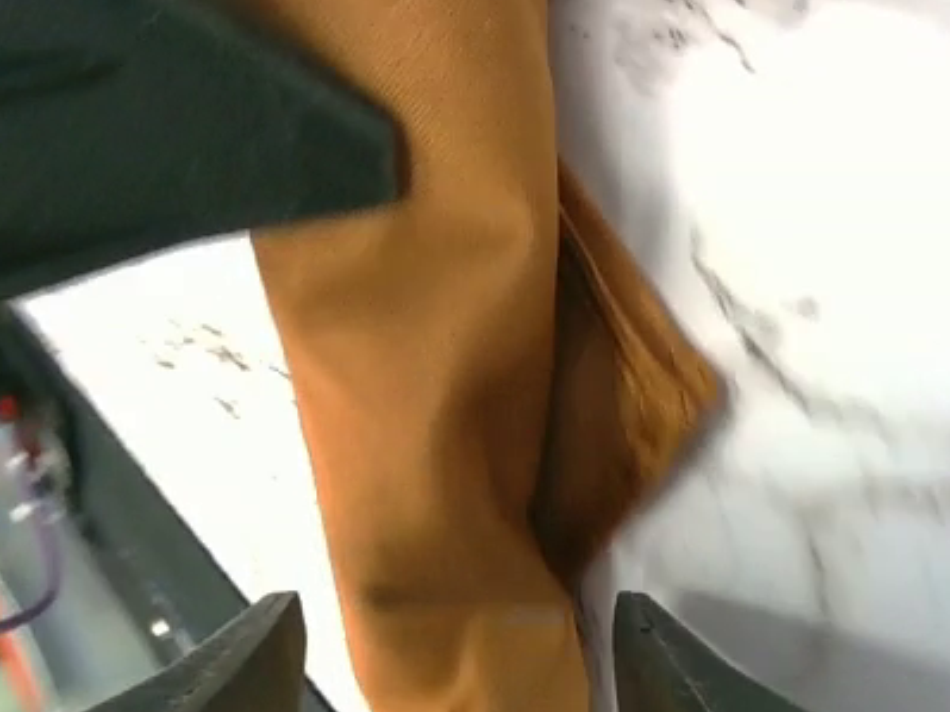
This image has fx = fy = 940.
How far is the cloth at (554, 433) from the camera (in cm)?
14.6
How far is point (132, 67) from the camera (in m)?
0.099
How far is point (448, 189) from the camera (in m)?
0.118
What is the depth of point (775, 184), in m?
0.111
